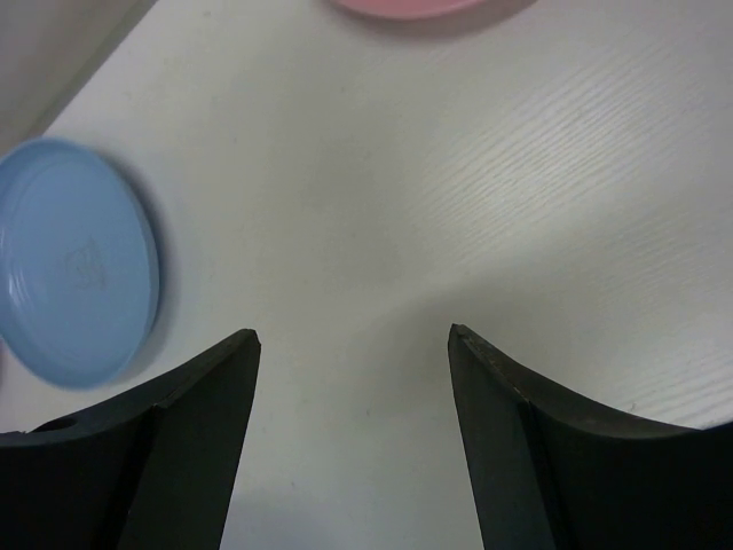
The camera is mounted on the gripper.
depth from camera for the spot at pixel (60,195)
36.6 centimeters
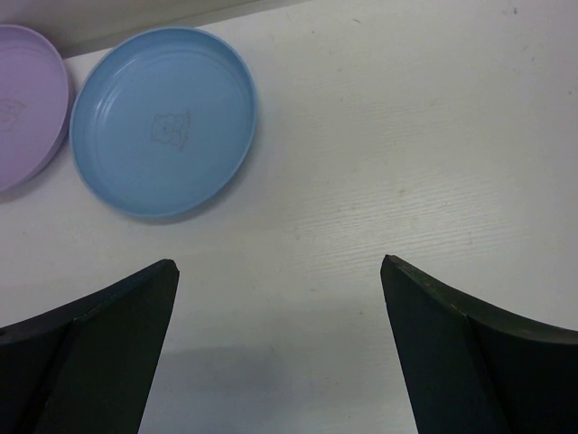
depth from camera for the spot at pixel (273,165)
34.9 centimeters
